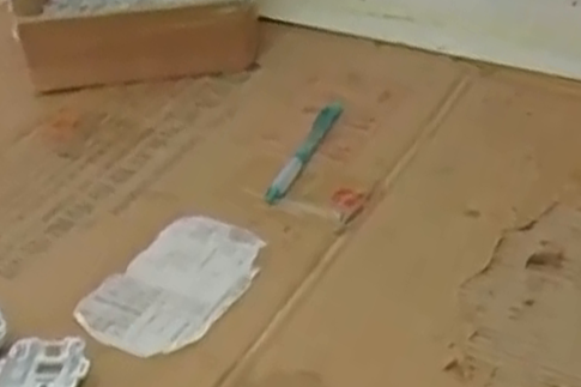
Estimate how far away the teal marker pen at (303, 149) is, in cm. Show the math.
Edge pixels: (336, 103), (268, 203)
Physical size across the view ≈ 9.4 cm
Apparent size = √((336 - 268)² + (203 - 103)²) = 121 px
Focal length ≈ 890 px
Depth = focal length · physical size / apparent size = 890 · 9.4 / 121 = 69.1 cm
